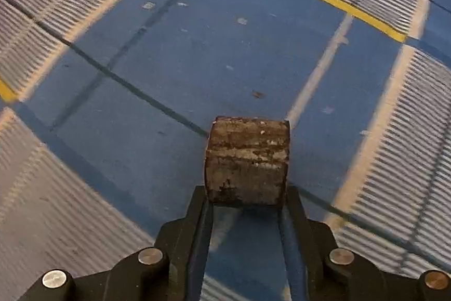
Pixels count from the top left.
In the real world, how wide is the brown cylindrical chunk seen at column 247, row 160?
3 cm
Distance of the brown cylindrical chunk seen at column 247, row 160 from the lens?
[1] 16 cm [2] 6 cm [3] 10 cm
3
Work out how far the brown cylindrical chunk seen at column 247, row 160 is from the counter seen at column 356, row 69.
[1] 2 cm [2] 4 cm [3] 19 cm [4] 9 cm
4
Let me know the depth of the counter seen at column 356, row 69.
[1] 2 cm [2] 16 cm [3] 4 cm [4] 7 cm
2
